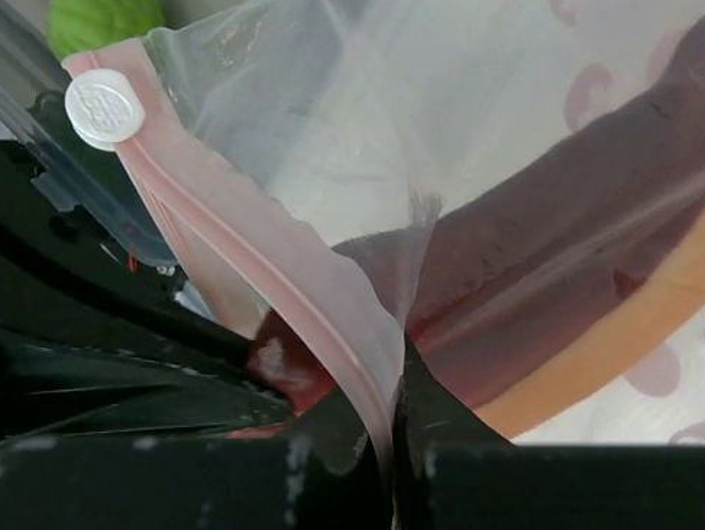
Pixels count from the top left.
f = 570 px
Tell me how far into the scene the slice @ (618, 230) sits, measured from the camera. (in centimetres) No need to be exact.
approx. 26cm
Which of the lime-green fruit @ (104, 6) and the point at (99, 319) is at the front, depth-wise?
the point at (99, 319)
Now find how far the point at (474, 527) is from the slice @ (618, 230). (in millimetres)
approx. 252mm
